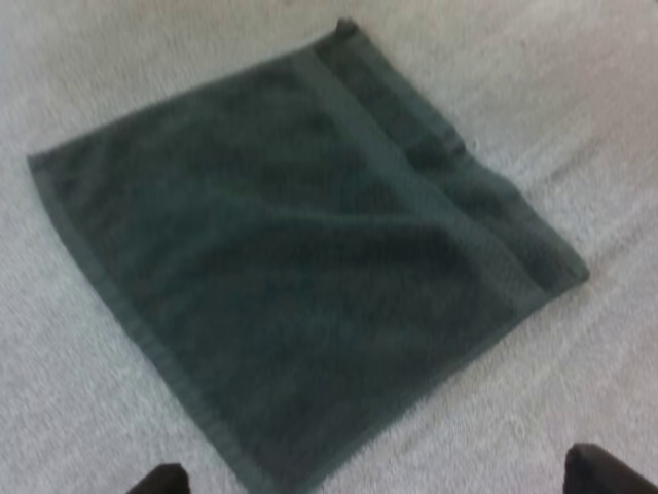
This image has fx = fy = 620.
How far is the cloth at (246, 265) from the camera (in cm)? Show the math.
Actual span ≈ 28.4 cm
Endpoints: (141, 346), (440, 117)
Span in pixels = √((440 − 141)² + (346 − 117)²) = 377 px
Distance from the camera = focal length × actual span / span in pixels = 620 × 28.4 / 377 = 46.7 cm
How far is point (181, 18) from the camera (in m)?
0.506
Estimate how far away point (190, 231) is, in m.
0.423
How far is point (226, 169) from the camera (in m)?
0.450
